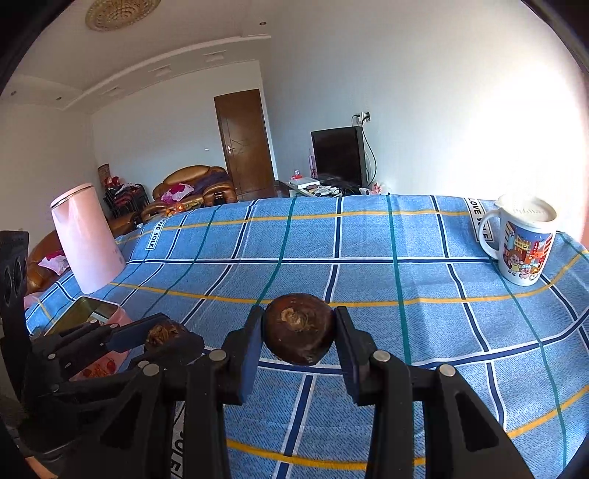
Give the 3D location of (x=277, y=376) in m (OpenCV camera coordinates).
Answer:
(-0.017, 0.101, 0.166)

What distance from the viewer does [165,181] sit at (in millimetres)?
3276

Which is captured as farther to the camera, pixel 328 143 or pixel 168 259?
pixel 328 143

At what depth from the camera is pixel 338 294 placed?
0.242 meters

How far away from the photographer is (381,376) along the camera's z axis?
6.8cm

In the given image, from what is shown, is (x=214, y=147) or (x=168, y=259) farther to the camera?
(x=214, y=147)

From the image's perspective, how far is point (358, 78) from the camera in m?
1.259

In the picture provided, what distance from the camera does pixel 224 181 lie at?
3.310 metres

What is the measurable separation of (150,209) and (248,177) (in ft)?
6.641

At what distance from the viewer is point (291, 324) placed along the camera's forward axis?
0.345 ft

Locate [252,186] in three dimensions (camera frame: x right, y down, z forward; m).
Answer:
(-0.899, -1.345, 4.338)

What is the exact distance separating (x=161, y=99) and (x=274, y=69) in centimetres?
218.1

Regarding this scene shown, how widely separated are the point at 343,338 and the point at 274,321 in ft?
0.114

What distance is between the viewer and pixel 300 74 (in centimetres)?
202.8

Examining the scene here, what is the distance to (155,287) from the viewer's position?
0.312 m

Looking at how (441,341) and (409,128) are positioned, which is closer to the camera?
(441,341)

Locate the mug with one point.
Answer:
(523,240)

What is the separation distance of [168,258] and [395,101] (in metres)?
1.442
